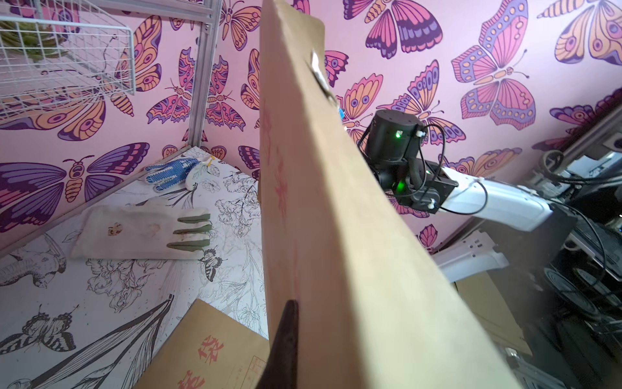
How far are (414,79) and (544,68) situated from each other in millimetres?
278

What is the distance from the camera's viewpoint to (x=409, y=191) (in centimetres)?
33.5

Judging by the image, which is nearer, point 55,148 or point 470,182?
point 470,182

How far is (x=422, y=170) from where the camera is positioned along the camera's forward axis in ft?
1.13

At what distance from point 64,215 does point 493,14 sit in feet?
3.45

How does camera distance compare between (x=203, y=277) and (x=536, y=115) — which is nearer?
(x=203, y=277)

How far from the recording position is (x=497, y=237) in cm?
42.6

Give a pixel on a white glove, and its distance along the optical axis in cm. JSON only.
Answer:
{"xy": [141, 231], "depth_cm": 51.0}

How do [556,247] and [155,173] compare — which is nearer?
[556,247]

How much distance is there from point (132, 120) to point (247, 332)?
1.825ft

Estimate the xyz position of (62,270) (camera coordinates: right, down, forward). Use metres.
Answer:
(-0.444, 0.139, 0.406)

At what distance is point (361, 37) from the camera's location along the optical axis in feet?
1.90

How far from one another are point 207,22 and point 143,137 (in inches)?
13.93

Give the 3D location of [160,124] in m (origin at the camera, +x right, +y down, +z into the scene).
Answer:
(-0.422, -0.185, 0.657)

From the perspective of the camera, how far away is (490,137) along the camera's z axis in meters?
0.61

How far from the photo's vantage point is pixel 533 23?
487mm

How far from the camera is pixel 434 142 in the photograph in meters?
0.66

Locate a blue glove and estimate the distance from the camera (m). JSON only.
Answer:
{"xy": [171, 173], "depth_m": 0.663}

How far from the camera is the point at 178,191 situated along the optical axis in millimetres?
642
